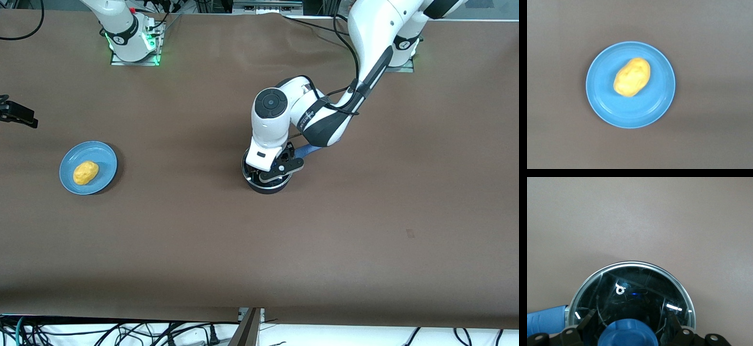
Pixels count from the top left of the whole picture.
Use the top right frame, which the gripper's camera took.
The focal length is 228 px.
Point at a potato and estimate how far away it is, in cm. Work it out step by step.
Pixel: (632, 76)
Edge pixels: (617, 92), (648, 63)
Apparent span = √((648 - 617)² + (92 - 63)²) = 42 px
Actual span ≈ 9.2 cm
Distance = focal length × actual span / apparent span = 228 × 9.2 / 42 = 49.9 cm
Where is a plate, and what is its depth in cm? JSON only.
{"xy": [604, 101], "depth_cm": 53.6}
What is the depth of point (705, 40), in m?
0.504
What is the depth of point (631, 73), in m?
0.476
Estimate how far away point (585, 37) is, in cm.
50.6
